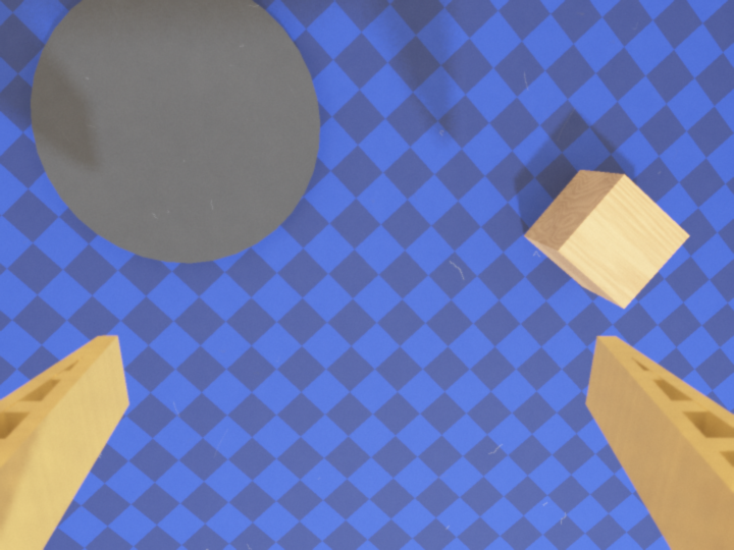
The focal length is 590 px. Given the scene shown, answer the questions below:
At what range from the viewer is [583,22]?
7.84 inches

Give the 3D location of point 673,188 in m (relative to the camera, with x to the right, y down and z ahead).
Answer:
(0.111, -0.031, 0.215)

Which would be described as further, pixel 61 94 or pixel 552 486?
pixel 552 486

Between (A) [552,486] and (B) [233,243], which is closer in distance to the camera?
(B) [233,243]

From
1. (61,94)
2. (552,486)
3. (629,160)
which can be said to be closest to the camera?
(61,94)

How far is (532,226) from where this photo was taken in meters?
0.21

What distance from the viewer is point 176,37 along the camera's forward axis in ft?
0.61

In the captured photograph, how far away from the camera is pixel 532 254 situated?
215 millimetres

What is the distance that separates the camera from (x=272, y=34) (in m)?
0.19

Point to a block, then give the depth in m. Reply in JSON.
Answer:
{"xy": [607, 234], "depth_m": 0.184}

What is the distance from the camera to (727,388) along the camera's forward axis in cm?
23.5

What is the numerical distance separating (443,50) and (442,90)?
13 millimetres

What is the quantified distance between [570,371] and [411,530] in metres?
0.09

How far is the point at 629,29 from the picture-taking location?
0.659ft

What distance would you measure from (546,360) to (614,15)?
0.12 metres

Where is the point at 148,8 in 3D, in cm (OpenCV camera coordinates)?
(-6.7, -8.2, 18.2)

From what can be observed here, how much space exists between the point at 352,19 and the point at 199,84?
5.4 centimetres

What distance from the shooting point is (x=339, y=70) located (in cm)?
19.5

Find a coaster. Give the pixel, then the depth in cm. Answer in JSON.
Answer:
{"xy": [175, 123], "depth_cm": 19.0}
